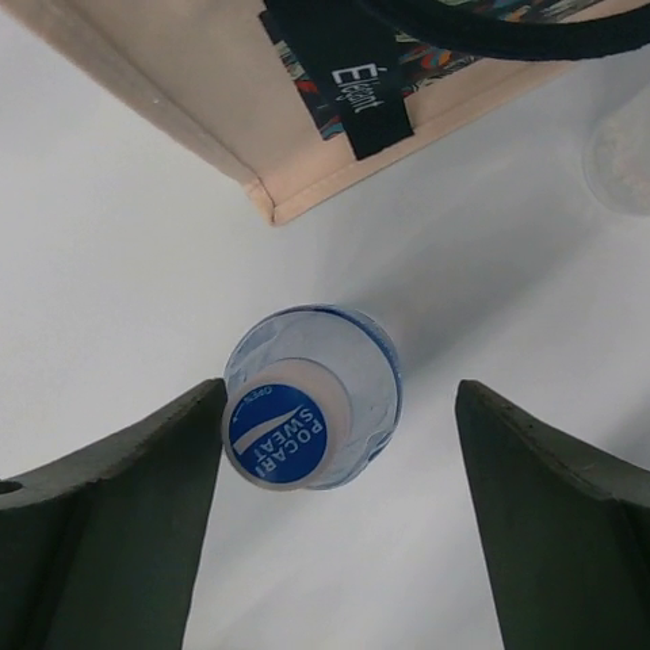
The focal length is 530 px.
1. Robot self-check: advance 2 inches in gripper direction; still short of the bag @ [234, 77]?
Yes.
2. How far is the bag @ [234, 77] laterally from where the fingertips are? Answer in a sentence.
The off-center distance of the bag @ [234, 77] from the gripper centerline is 42 millimeters left.
